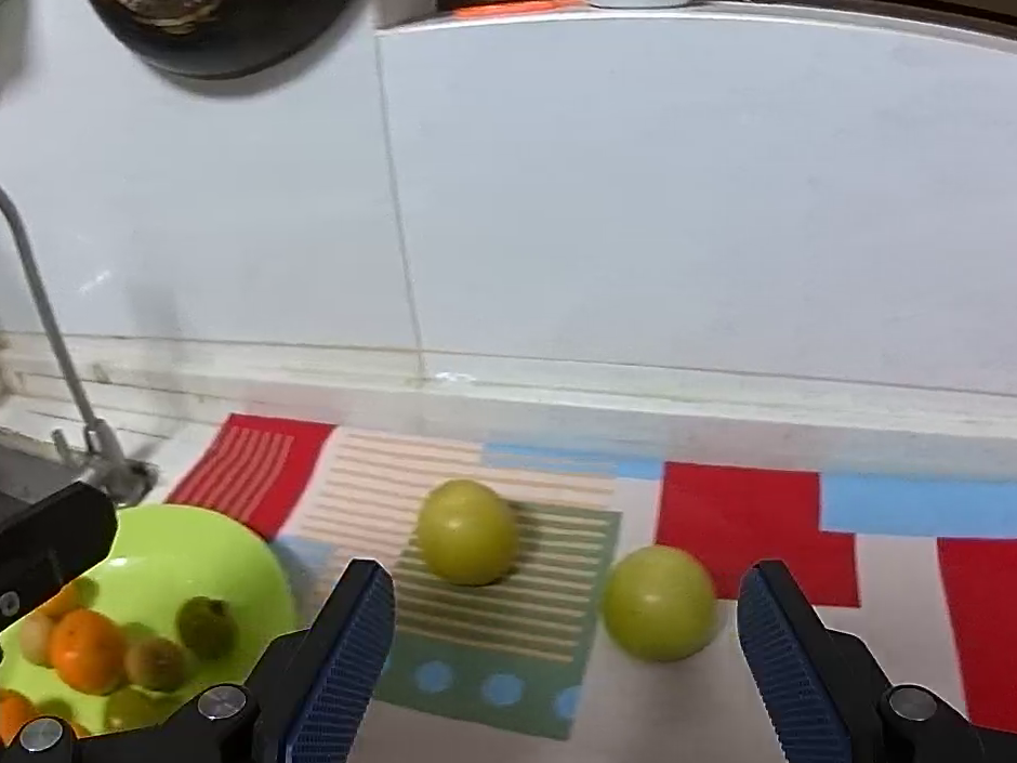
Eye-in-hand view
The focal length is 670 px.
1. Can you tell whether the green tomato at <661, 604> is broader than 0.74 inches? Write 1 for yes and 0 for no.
1
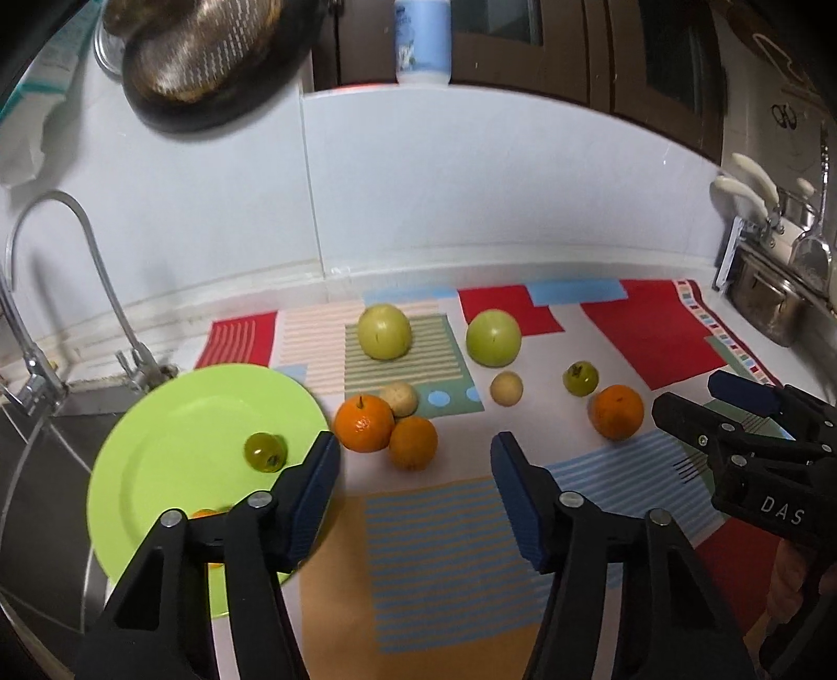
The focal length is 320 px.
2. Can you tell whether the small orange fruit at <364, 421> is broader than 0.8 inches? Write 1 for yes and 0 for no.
1
